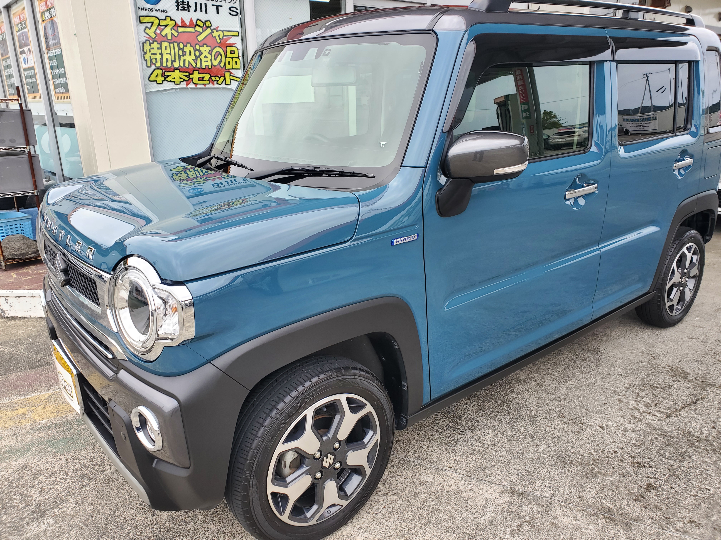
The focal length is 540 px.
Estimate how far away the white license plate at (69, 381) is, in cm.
178.6
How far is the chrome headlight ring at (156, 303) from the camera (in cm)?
134.2
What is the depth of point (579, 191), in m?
2.15
